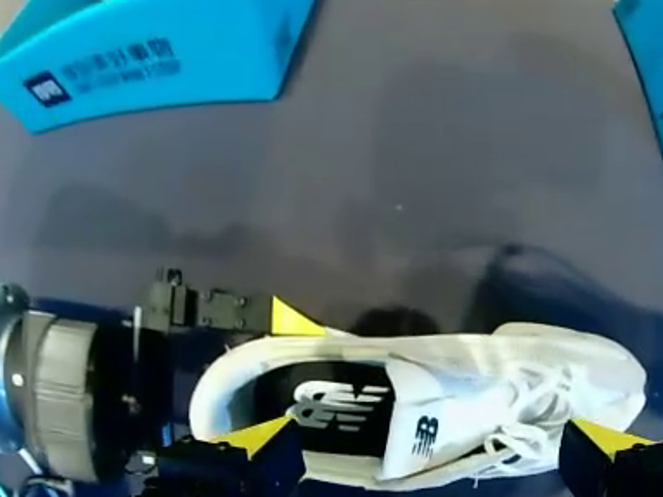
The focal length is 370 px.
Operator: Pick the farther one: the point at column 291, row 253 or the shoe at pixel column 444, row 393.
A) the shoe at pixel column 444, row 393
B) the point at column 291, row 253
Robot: B
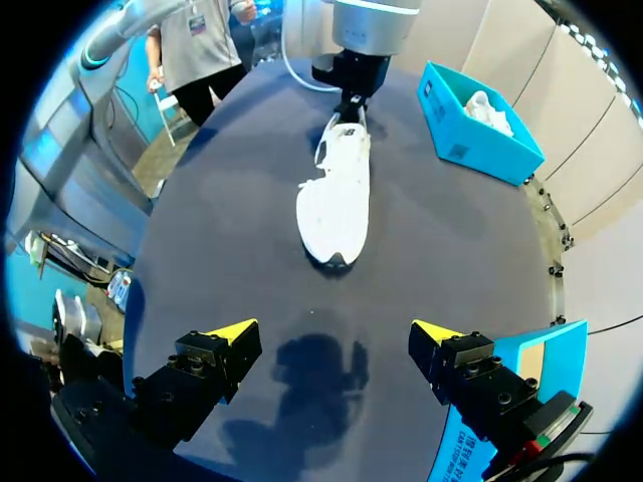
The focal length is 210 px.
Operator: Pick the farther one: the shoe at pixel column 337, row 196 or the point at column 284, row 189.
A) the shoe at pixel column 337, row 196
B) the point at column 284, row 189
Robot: B
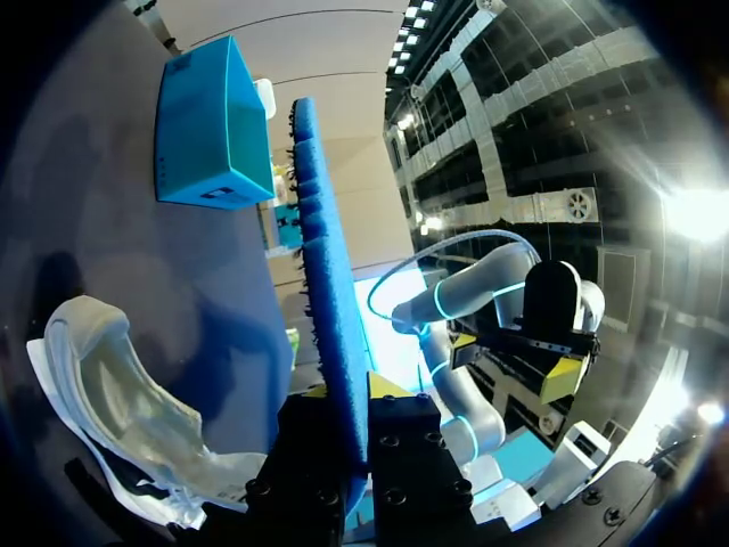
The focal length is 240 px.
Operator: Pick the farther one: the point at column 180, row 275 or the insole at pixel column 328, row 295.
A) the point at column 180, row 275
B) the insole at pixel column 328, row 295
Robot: A
